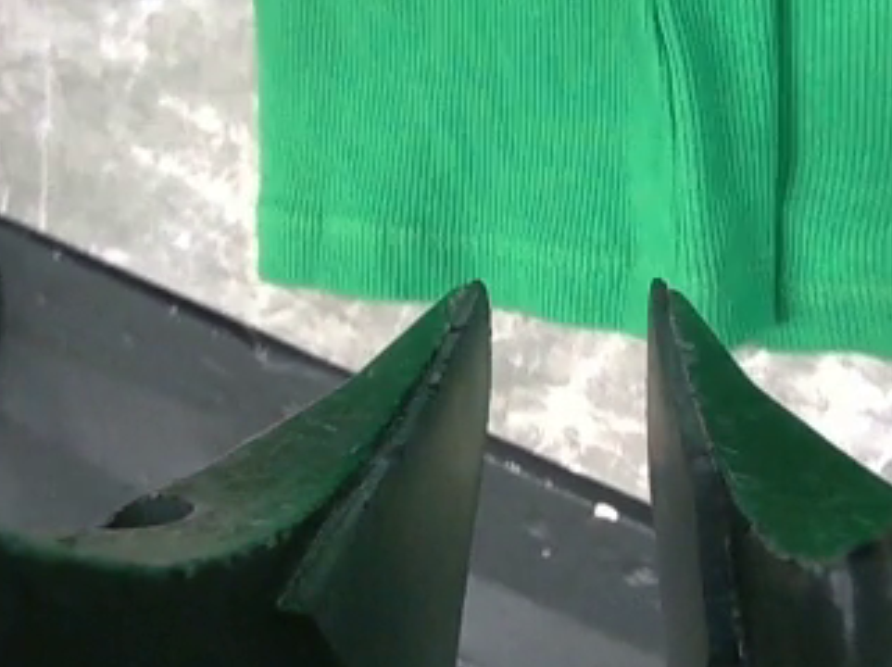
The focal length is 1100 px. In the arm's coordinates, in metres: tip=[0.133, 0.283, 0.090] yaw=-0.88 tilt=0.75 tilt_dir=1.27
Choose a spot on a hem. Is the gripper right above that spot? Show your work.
Hem: pixel (529, 268)
Going straight down, the gripper lands at: (754, 189)
Gap right in the picture ~ -0.048 m
Gap up in the picture ~ -0.022 m
Picture right, in the arm's axes = (cos(yaw), sin(yaw)) = (cos(-0.88), sin(-0.88)) = (0.637, -0.771)
Picture up, in the arm's axes = (-sin(yaw), cos(yaw)) = (0.771, 0.637)
Move = gap right * picture right + gap up * picture up = -0.048 * (0.637, -0.771) + (-0.022) * (0.771, 0.637) = (-0.048, 0.023) m
New position = tip + move = (0.133, 0.283) + (-0.048, 0.023) = (0.085, 0.306) m
Distance to move = sqrt((-0.048)**2 + 0.023**2) = 0.053 m
Lined up (within 0.02 m)? 0.053 >= 0.02, so no
